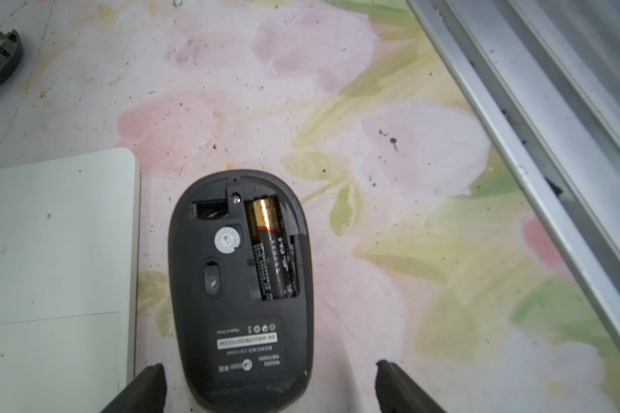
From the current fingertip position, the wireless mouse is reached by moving 12 mm left, 19 mm up and 20 mm forward.
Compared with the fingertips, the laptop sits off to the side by 113 mm left.
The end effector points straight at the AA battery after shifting 1 mm right and 33 mm up.
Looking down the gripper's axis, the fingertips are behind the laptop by 66 mm.
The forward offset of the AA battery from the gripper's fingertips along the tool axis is 33 mm.
